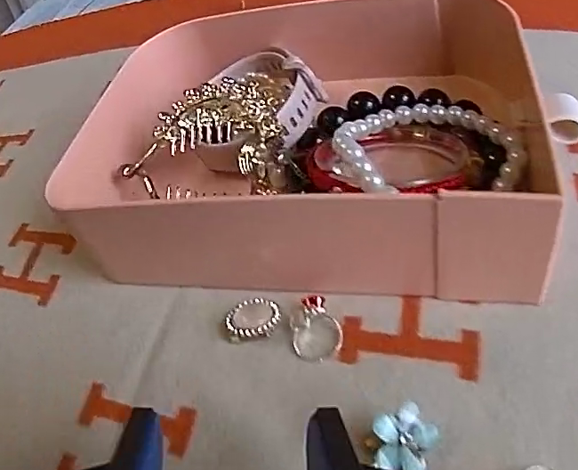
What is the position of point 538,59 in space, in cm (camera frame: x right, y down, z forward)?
(12.9, -9.2, 25.0)

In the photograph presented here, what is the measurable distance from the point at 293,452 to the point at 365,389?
3.0 centimetres

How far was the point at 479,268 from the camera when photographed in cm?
16.0

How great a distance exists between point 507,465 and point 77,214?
162 mm

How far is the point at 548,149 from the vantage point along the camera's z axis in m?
0.145

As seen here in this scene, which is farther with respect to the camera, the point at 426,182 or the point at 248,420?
the point at 426,182

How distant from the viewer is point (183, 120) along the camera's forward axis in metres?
0.223

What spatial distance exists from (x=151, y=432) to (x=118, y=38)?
34.8 cm

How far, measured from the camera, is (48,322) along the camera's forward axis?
21.1cm

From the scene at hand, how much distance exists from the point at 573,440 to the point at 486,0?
0.174 metres

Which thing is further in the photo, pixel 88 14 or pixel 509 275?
pixel 88 14

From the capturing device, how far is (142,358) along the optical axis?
188mm

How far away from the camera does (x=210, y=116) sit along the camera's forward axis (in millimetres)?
220

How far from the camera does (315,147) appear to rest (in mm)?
211

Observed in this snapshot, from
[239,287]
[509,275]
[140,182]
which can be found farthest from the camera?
[140,182]

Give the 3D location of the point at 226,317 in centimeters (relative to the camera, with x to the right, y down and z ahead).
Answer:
(-2.2, 2.9, 19.2)

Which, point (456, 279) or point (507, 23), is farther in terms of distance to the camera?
point (507, 23)

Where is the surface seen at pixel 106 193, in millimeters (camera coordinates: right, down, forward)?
(-77, -18, 222)

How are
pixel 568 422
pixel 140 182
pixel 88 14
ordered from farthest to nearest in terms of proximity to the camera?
pixel 88 14 > pixel 140 182 > pixel 568 422

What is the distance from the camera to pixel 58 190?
0.195m

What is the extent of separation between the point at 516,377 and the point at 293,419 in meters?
0.070

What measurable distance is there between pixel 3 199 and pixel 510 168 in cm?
26.1

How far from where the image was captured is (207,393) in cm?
17.4
